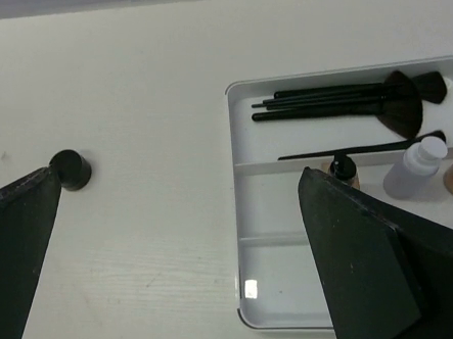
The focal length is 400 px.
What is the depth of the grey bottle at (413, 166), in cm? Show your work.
Physical size ≈ 3.1 cm
Edges: (403, 156), (429, 180)
Apparent size = √((429 − 403)² + (180 − 156)²) = 35 px
Distance = focal length × physical size ÷ apparent size = 400 × 3.1 ÷ 35 = 35.4 cm
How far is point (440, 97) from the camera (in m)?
0.447
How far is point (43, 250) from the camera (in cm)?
13.4
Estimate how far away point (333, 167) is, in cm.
35.7
